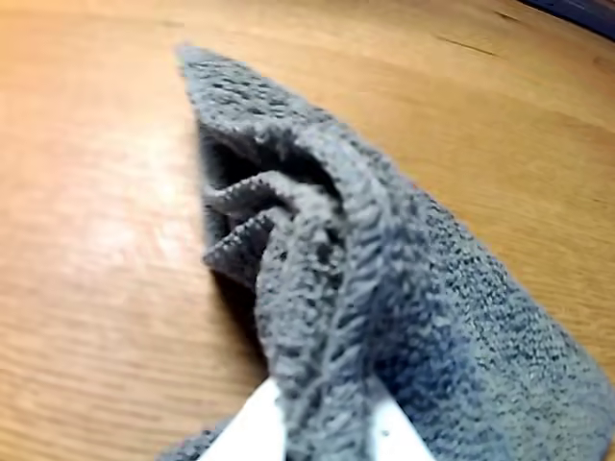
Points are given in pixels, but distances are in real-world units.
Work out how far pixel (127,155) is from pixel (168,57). ~0.074 m
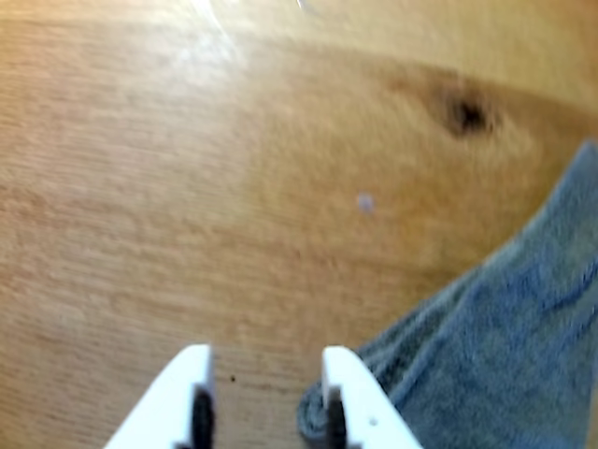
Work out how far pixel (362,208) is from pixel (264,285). ~0.060 m
